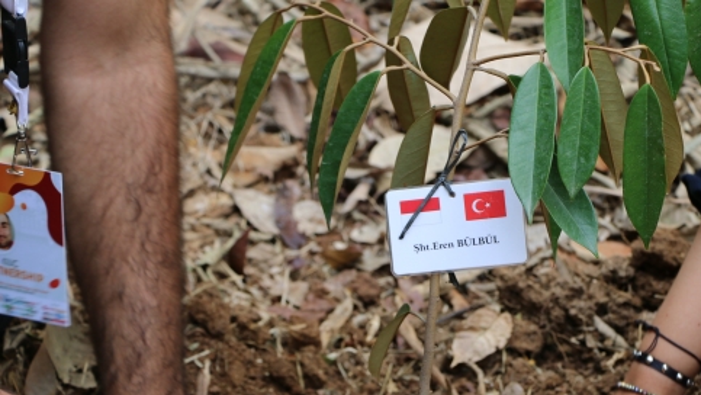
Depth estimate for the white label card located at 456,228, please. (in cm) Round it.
91
